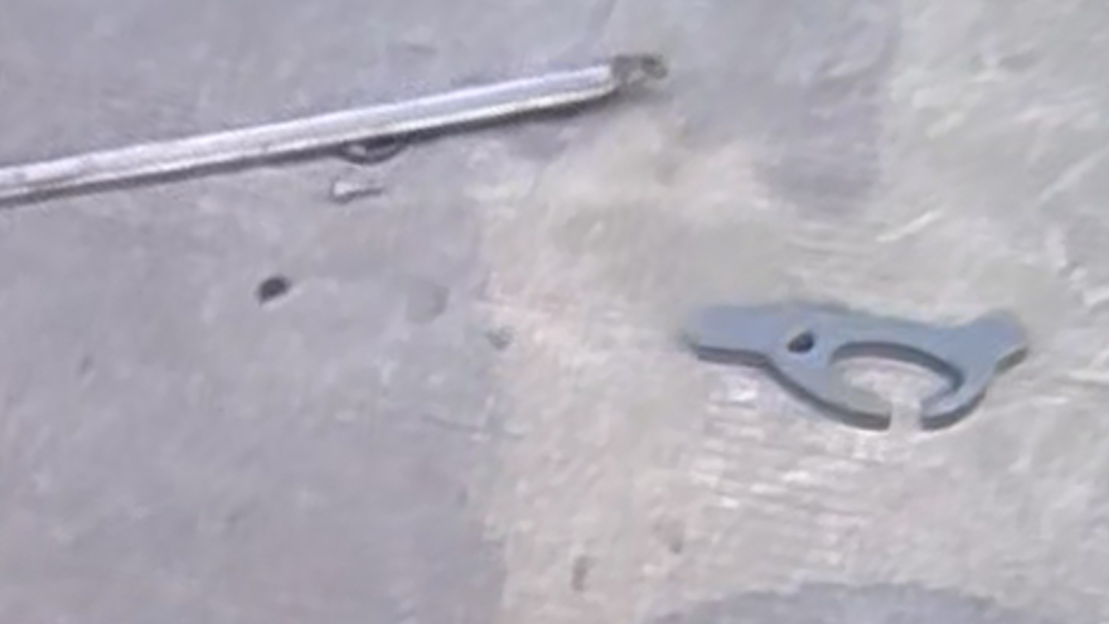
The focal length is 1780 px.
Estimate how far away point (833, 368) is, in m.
0.634
